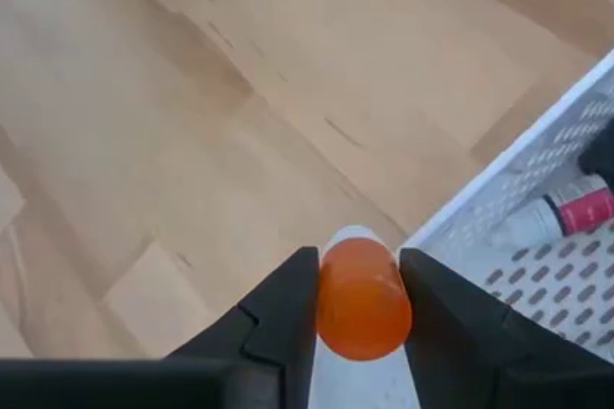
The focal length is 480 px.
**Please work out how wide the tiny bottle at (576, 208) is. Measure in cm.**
My estimate is 1.6 centimeters.

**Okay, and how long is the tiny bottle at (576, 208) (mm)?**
About 48 millimeters.

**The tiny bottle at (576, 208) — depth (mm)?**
176 millimeters or so.

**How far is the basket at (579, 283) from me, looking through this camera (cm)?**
19.0 centimeters or so.

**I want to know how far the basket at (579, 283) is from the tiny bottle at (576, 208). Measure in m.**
It's about 0.035 meters.

